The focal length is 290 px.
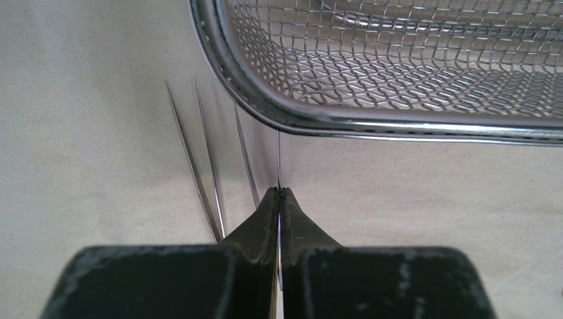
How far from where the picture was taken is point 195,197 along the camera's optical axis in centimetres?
15.4

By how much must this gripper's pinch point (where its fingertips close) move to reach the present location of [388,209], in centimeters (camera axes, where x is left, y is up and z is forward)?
(-6.3, -1.0, 1.6)

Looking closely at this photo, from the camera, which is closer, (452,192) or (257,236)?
(257,236)

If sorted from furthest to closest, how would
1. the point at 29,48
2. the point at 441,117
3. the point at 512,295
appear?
the point at 512,295 > the point at 29,48 > the point at 441,117

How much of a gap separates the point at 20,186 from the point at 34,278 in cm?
7.5

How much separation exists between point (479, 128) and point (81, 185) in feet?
0.564

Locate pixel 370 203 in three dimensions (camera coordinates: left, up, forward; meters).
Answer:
(-0.050, -0.024, 0.163)

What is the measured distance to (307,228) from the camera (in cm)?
9.2

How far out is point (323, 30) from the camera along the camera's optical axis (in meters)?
0.117

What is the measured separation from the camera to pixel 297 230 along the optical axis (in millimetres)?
89

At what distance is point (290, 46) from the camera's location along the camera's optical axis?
119 mm

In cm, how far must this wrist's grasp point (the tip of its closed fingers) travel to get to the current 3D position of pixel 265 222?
5.3

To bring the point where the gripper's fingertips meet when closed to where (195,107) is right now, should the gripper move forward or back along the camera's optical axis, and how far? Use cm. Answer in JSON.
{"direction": "back", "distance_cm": 1.9}

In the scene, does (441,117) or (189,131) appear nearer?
(441,117)

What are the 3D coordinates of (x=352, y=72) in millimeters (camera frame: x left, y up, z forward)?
(-24, 31, 99)

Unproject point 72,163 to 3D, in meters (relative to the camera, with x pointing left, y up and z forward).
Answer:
(0.104, -0.001, 0.140)

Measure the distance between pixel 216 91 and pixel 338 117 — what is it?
0.263ft

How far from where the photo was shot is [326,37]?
11.8 cm

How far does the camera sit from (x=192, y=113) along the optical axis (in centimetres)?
13.1

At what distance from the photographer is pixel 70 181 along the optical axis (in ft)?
0.477

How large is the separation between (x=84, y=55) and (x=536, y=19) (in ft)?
0.617

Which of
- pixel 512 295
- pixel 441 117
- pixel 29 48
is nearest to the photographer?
pixel 441 117

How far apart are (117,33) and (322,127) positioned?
0.329 ft

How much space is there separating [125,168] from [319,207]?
0.344 feet

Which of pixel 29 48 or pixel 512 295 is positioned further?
pixel 512 295

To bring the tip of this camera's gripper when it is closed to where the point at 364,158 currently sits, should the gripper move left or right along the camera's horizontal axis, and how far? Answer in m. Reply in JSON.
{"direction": "right", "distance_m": 0.044}

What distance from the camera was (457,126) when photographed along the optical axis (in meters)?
0.066
